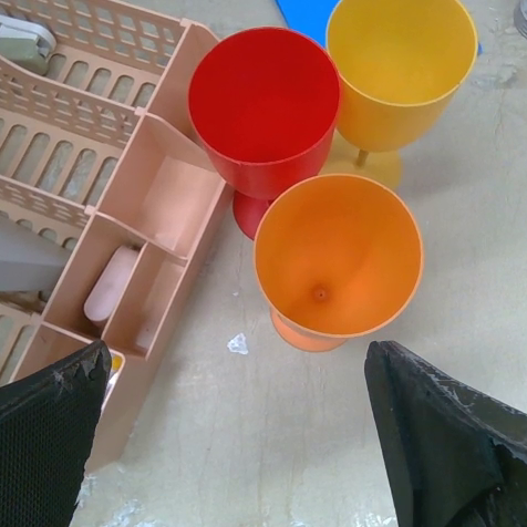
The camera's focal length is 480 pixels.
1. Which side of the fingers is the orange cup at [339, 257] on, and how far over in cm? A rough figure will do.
Right: 5 centimetres.
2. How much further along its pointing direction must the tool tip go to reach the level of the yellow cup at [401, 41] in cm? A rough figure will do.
23 centimetres.
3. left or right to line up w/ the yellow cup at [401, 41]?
Right.
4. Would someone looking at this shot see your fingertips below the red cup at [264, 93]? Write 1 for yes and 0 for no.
1.
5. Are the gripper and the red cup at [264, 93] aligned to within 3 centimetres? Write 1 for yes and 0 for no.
1
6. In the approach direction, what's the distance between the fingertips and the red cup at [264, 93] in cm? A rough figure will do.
19 centimetres.
